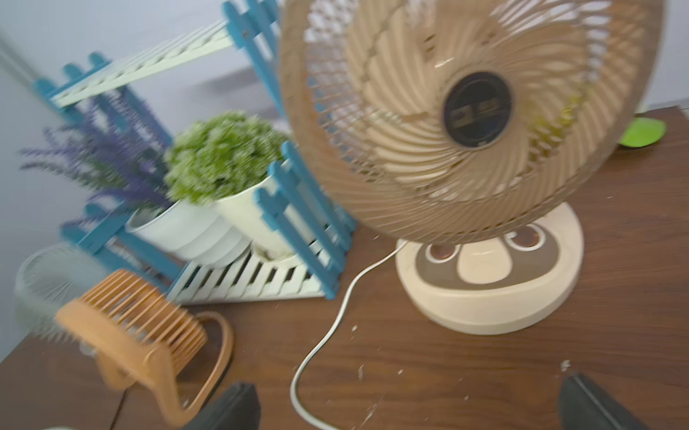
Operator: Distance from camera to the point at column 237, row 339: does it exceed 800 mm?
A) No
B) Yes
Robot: A
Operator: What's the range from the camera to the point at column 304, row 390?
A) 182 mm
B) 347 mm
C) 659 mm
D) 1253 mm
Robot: B
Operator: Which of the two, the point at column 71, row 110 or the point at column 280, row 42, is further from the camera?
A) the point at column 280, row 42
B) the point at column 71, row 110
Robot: B
